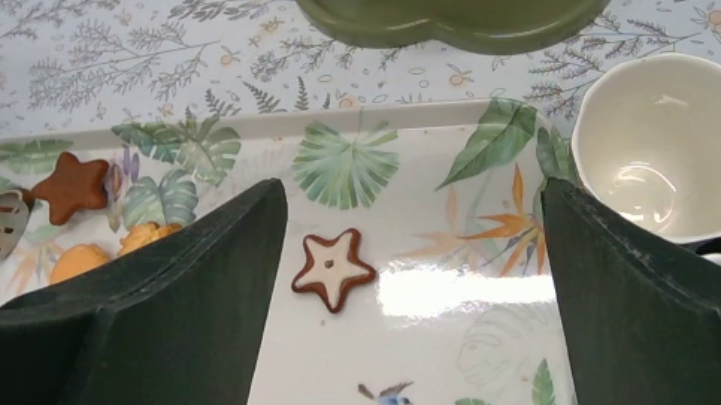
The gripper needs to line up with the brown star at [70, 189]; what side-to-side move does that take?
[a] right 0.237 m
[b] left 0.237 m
b
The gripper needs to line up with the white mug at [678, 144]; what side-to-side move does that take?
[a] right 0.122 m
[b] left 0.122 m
a
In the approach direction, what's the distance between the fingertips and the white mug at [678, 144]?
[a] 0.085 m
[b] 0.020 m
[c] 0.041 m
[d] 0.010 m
a
